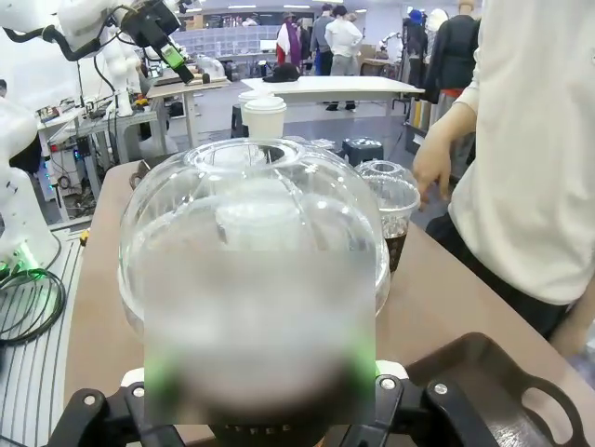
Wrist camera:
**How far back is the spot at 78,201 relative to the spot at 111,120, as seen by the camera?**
49.5 centimeters

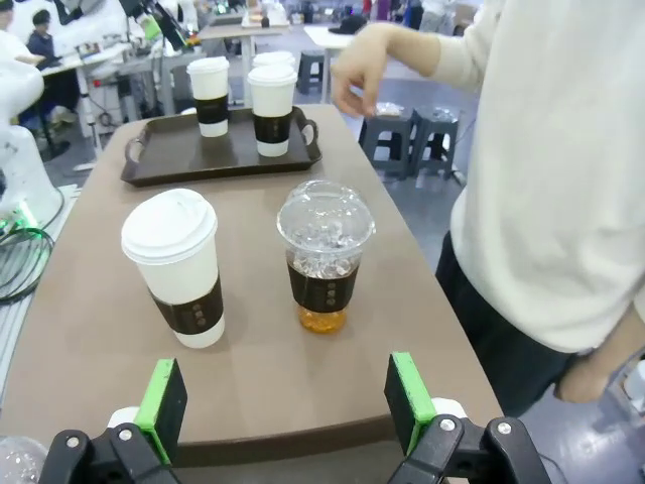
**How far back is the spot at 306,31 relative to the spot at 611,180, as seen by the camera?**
162.3 centimeters

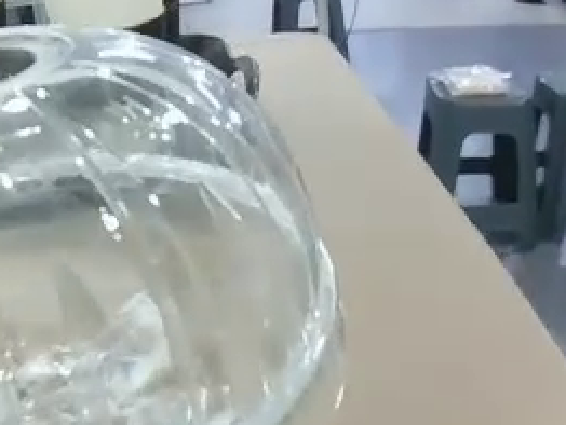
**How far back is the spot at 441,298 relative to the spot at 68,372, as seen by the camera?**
27.2 centimeters

